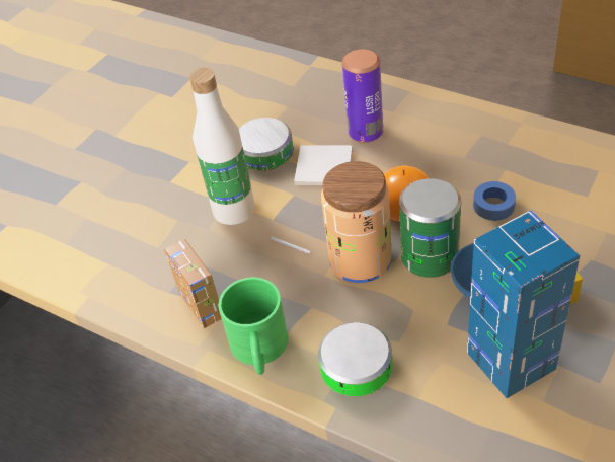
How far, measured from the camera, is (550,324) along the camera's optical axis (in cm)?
87.6

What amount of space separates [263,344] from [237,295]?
7.0cm

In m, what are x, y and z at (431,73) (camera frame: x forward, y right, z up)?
(2.723, 0.399, 0.508)

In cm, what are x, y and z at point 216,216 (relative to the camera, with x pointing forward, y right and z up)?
(116.8, -12.5, 2.0)

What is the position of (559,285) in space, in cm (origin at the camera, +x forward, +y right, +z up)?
(82.9, 24.9, -5.4)

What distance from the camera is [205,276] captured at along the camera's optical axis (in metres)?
0.995

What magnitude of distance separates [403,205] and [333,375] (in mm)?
219

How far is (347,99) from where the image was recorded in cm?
120.6

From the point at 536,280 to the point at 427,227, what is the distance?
217 mm

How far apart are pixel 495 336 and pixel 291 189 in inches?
16.39

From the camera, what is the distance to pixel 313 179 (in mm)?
1199

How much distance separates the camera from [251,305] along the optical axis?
3.383ft

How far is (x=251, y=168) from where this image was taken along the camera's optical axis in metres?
1.230

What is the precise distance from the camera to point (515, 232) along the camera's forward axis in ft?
2.751

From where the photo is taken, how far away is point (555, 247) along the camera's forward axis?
2.690ft

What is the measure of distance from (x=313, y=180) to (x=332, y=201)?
8.82 inches

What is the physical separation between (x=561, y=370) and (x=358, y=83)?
1.554 feet

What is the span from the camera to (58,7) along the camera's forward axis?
158.8 cm
